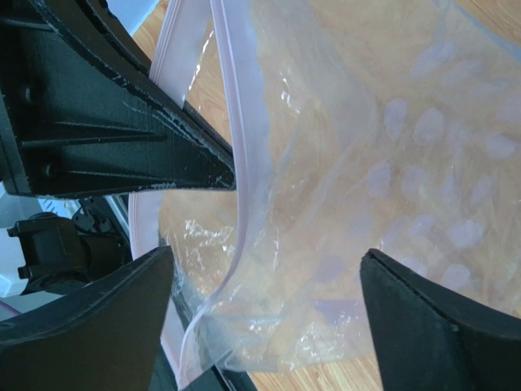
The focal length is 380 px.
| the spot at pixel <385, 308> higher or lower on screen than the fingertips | lower |
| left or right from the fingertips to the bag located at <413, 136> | right |
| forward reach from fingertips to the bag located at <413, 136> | 0.223 m |
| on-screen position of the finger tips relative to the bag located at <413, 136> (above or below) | below |
